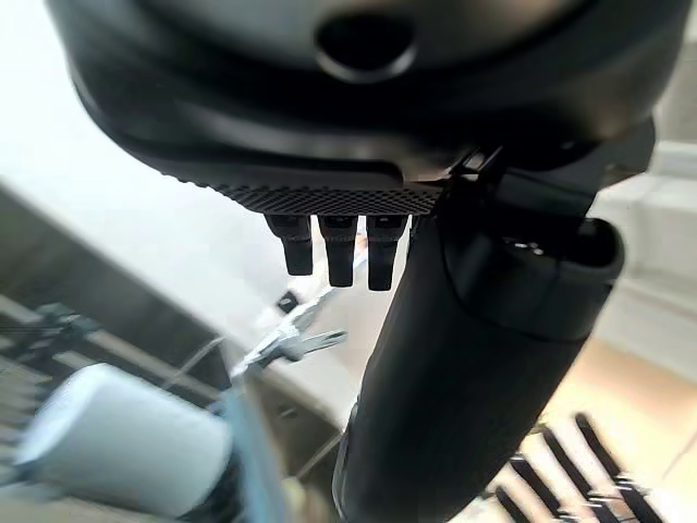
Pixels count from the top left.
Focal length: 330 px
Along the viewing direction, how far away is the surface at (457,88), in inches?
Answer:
~1.7in
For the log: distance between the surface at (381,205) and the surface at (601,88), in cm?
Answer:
~5.3cm
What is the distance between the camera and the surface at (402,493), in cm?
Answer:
~7.2cm
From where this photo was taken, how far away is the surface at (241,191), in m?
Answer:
~0.075m
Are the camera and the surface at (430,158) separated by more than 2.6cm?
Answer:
Yep
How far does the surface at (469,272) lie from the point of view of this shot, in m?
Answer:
~0.049m
